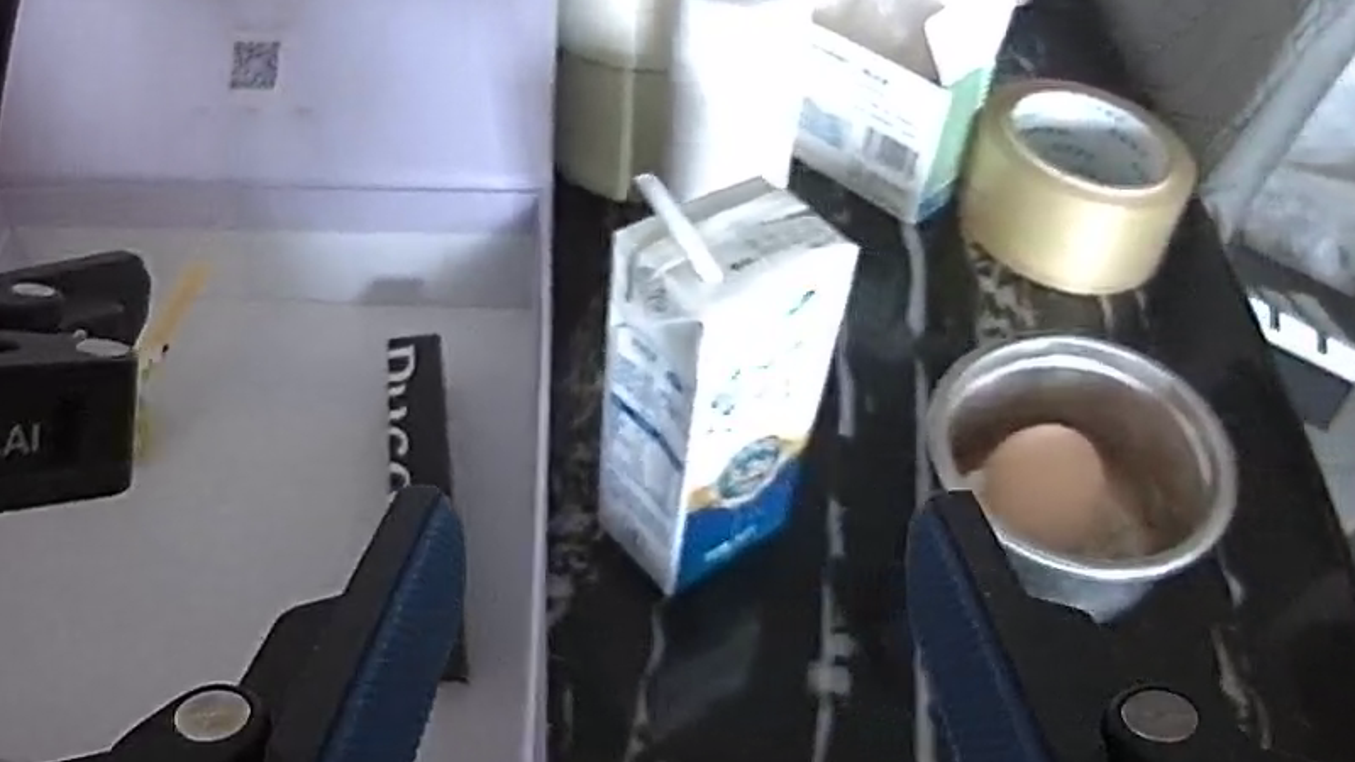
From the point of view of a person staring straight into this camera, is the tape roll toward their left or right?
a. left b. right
a.
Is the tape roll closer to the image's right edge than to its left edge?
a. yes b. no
a.
